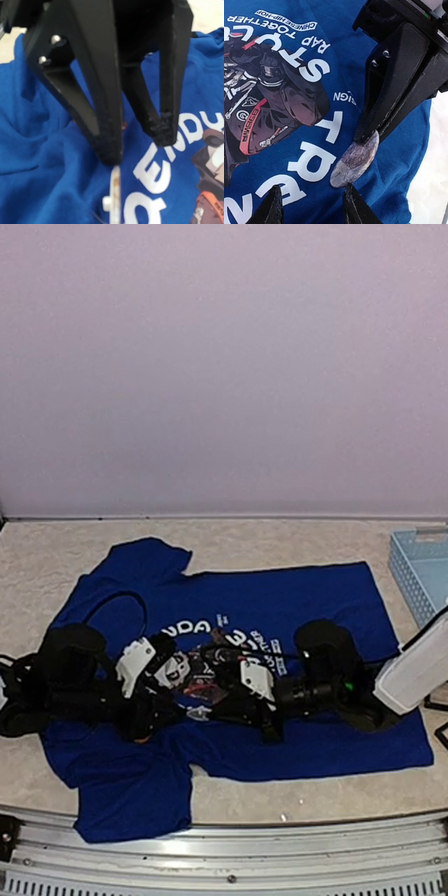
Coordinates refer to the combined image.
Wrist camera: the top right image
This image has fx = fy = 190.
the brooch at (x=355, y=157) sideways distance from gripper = Right: 2.6 centimetres.
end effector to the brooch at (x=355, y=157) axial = 2.0 centimetres.
